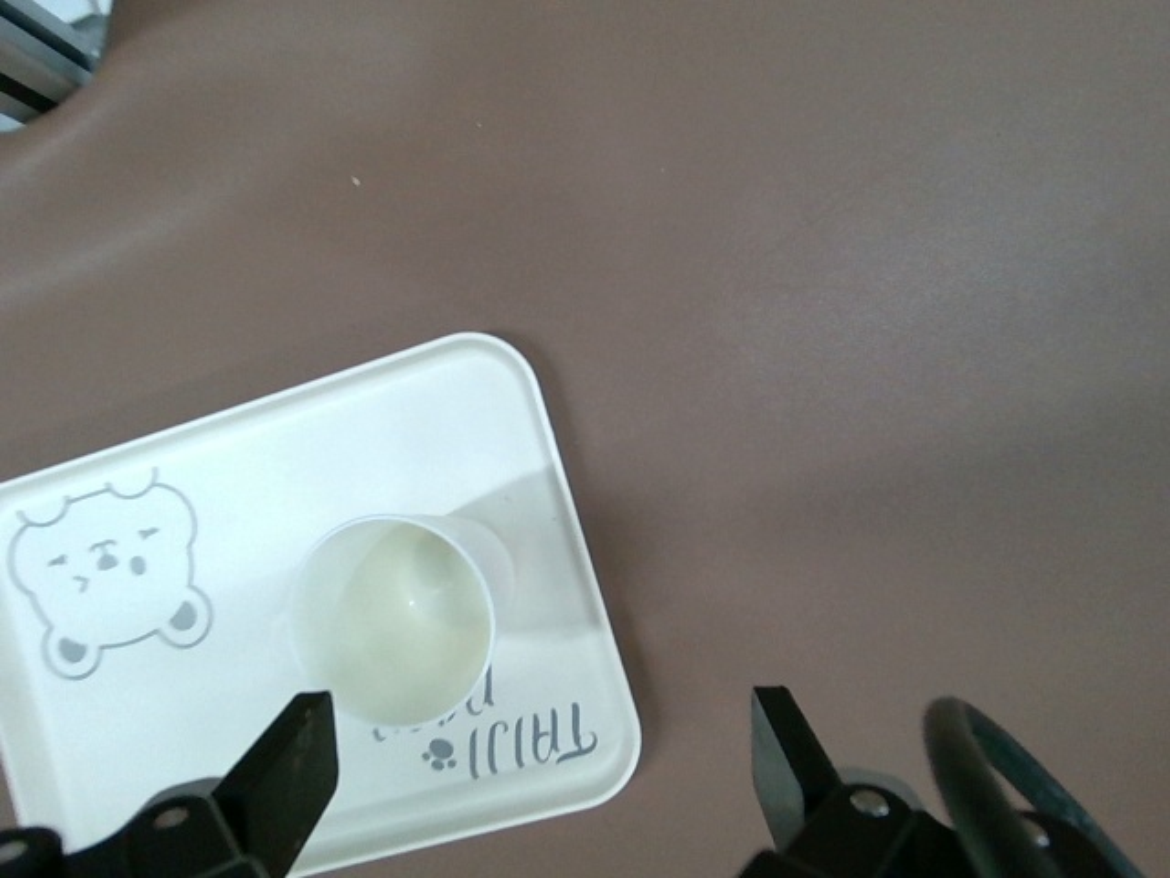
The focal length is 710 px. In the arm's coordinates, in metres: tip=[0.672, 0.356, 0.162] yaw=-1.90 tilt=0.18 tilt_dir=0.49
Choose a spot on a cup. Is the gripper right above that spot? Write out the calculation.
Cup: pixel (395, 595)
Going straight down, the gripper lands at: (610, 573)
Error right in the image ≈ -0.098 m
Error up in the image ≈ -0.008 m
Image right, in the arm's axes = (cos(yaw), sin(yaw)) = (cos(-1.90), sin(-1.90)) = (-0.323, -0.946)
Image up, in the arm's axes = (-sin(yaw), cos(yaw)) = (0.946, -0.323)
Move = error right × image right + error up × image up = -0.098 × (-0.323, -0.946) + (-0.008) × (0.946, -0.323) = (0.024, 0.095) m
Target = tip + move = (0.672, 0.356) + (0.024, 0.095) = (0.696, 0.451) m
Distance to move = √(0.024² + 0.095²) = 0.098 m
Lined up (within 0.02 m)? 0.098 ≥ 0.02, so no
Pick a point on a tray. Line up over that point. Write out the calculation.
Tray: pixel (139, 685)
Going straight down, the gripper lands at: (610, 573)
Error right in the image ≈ -0.238 m
Error up in the image ≈ -0.057 m
Image right, in the arm's axes = (cos(yaw), sin(yaw)) = (cos(-1.90), sin(-1.90)) = (-0.323, -0.946)
Image up, in the arm's axes = (-sin(yaw), cos(yaw)) = (0.946, -0.323)
Move = error right × image right + error up × image up = -0.238 × (-0.323, -0.946) + (-0.057) × (0.946, -0.323) = (0.023, 0.244) m
Target = tip + move = (0.672, 0.356) + (0.023, 0.244) = (0.695, 0.600) m
Distance to move = √(0.023² + 0.244²) = 0.245 m
Already lined up (within 0.02 m)? 0.245 ≥ 0.02, so no
